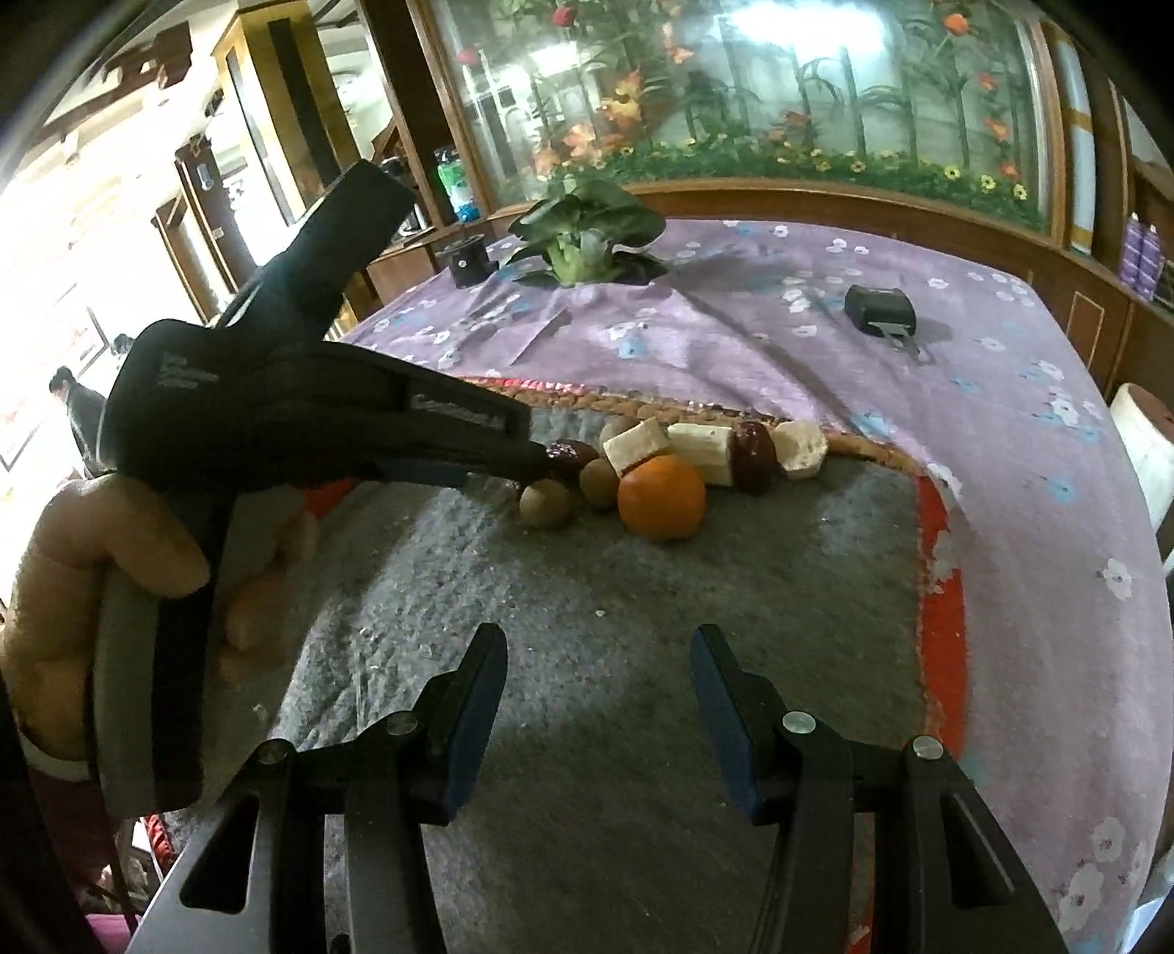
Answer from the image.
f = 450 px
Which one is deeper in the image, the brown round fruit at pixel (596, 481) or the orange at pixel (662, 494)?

the brown round fruit

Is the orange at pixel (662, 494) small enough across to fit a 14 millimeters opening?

no

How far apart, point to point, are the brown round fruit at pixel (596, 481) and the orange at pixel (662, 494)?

roughly 37 millimeters

